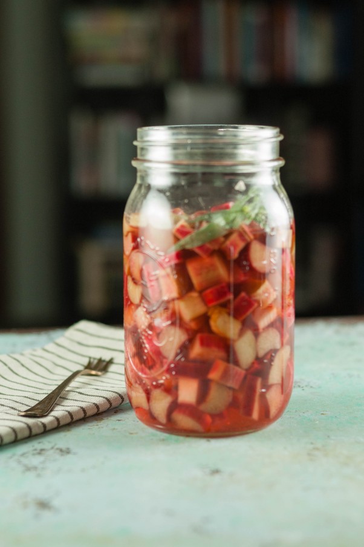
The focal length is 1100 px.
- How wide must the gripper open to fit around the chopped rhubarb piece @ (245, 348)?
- 1.2 cm.
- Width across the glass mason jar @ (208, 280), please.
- 9.3 cm.
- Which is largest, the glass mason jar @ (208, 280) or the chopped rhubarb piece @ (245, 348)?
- The glass mason jar.
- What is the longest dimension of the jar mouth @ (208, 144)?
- 8.0 cm.
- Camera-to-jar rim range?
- 61.0 cm.
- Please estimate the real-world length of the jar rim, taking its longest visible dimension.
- 8.0 cm.
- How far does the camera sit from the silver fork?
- 67.2 cm.
